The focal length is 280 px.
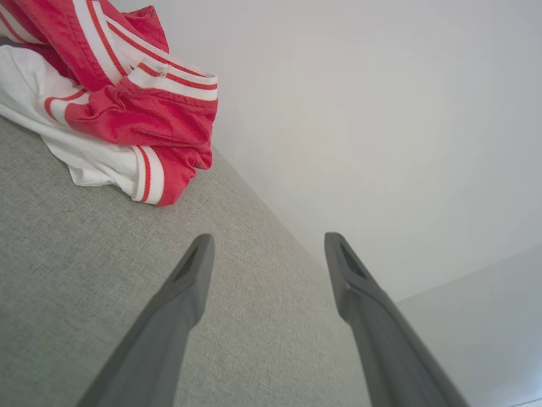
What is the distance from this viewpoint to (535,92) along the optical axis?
0.479 meters

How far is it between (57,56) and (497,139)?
2.252 ft

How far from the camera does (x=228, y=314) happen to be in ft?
0.749

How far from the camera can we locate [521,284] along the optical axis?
712 mm

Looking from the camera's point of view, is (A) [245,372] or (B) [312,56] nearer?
(A) [245,372]

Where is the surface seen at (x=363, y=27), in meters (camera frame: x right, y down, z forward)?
(0.156, -0.297, 0.456)

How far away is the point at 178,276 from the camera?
0.278 ft

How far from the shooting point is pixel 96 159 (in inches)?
7.26

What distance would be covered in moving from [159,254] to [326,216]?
0.501 meters

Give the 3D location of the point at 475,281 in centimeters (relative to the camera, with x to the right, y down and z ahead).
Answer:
(54.0, 20.6, 72.2)

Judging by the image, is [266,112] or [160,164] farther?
[266,112]

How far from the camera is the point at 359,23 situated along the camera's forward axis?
453 millimetres

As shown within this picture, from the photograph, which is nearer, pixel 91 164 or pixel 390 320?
pixel 390 320

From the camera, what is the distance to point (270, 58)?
490 mm

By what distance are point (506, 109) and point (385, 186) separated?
25.9cm

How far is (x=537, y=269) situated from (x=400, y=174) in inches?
18.74

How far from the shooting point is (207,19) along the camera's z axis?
1.519 feet

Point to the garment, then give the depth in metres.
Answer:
(127, 107), 0.175 metres
